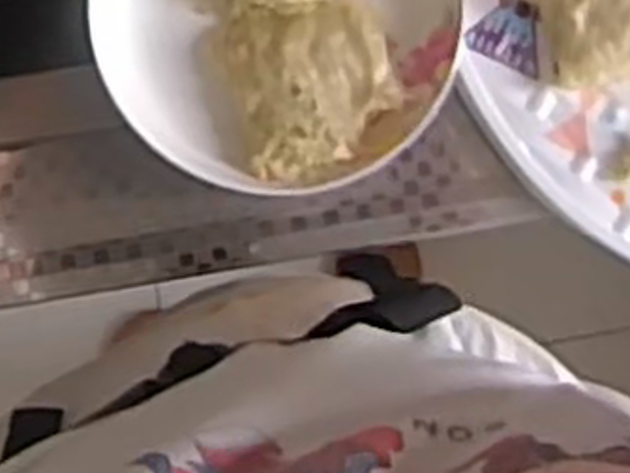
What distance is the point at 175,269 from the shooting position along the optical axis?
3.125 ft

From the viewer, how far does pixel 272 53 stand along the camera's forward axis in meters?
0.64

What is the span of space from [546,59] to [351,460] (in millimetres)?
373

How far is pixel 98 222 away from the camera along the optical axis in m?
0.94

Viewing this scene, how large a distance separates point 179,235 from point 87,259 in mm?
71

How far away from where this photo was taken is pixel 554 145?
680 millimetres

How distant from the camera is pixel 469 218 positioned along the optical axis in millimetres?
969

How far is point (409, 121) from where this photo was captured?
2.126 ft

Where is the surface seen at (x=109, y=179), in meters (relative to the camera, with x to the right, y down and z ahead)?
(-0.152, -0.042, 0.940)

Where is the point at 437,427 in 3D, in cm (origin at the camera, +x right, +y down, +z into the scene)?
(3.7, 5.8, 39.9)

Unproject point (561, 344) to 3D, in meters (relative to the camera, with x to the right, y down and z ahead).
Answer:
(0.301, 0.132, 1.616)

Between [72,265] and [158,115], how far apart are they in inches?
13.02

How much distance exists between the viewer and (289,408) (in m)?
0.39

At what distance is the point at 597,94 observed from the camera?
0.68 m

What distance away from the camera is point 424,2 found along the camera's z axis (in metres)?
0.66
